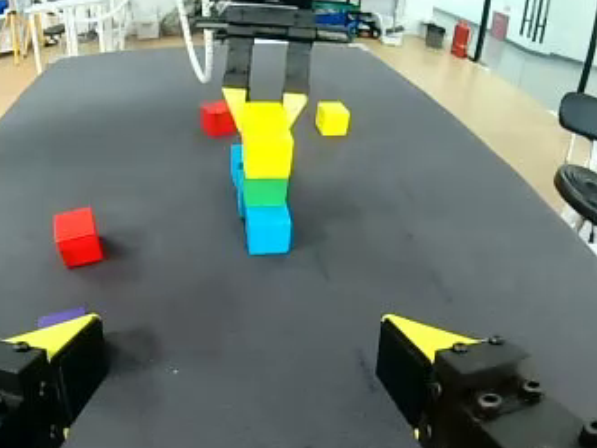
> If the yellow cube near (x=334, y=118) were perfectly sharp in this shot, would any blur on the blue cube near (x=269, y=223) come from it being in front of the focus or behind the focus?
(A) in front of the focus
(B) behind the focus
(A)
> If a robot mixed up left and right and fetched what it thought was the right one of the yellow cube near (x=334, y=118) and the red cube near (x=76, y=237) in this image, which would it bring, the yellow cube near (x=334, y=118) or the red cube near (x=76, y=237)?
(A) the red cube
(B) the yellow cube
(A)
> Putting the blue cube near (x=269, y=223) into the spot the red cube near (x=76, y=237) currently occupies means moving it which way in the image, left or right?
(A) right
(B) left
(B)
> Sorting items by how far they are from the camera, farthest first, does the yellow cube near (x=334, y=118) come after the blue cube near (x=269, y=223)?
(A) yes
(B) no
(B)
